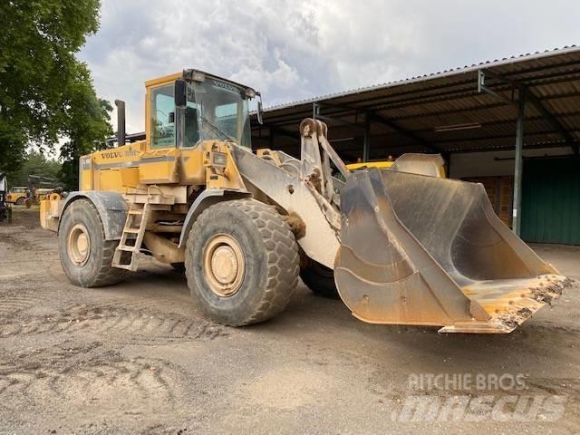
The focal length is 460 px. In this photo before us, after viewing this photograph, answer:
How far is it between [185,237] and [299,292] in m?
2.07

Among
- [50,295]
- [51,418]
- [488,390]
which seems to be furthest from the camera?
[50,295]

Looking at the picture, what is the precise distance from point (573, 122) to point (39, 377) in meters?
15.6

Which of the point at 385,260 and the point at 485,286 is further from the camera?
the point at 485,286

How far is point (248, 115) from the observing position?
257 inches

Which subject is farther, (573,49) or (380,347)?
(573,49)

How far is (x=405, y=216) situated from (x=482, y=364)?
4.75ft

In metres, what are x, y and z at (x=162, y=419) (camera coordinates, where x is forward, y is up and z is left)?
(2.81, -1.24, 0.78)

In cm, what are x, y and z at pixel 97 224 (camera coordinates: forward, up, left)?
(629, -9, 264)

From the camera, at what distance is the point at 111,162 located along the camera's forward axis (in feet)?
23.0

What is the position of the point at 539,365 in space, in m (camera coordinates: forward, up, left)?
(3.78, -1.22, -2.06)

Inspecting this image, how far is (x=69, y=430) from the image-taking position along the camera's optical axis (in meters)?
2.66

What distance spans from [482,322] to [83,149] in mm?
22612

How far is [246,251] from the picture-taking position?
4.36 metres

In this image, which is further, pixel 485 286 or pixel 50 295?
pixel 50 295

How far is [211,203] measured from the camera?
5.13 meters

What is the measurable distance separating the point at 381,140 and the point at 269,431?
16.7 m

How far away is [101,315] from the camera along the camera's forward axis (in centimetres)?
509

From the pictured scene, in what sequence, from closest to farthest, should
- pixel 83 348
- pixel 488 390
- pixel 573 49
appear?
pixel 488 390, pixel 83 348, pixel 573 49

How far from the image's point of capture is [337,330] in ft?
15.6

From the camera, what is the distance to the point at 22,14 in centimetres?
1625

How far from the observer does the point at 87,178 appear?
7656 mm

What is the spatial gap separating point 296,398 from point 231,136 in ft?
12.6
